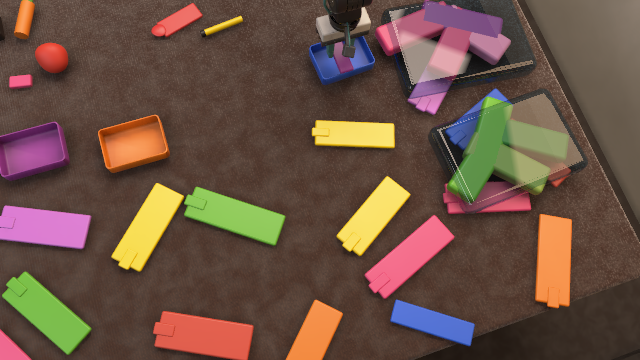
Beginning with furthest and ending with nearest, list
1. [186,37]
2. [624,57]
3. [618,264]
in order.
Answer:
[624,57], [186,37], [618,264]

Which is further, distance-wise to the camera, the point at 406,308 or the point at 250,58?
the point at 250,58

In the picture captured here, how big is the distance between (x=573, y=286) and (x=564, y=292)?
34mm

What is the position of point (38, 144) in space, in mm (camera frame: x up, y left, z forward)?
(82, 650, 1270)

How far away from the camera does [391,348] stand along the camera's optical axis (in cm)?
117.8

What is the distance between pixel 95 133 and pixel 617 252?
1244mm

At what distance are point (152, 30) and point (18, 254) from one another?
60.8 cm

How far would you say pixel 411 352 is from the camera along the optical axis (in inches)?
46.38

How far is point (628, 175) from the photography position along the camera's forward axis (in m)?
2.07

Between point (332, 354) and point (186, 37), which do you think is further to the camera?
point (186, 37)

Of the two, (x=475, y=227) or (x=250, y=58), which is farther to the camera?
(x=250, y=58)

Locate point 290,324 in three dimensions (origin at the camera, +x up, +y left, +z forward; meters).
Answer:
(-0.310, 0.063, 1.182)

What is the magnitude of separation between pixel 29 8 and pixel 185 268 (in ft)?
2.48

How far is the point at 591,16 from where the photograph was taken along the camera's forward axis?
2.01m

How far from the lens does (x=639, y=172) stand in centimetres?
200.9

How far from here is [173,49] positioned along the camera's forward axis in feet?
4.49

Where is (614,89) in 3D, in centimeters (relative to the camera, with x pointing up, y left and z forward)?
(33.0, -107.4, 200.7)

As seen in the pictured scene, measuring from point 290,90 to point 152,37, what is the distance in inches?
14.66

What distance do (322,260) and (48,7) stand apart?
935 mm

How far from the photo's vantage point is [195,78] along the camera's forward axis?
53.01 inches

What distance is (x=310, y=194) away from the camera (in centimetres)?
127.3

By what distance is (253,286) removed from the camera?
120.2cm

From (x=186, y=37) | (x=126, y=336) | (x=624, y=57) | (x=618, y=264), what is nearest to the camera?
(x=126, y=336)
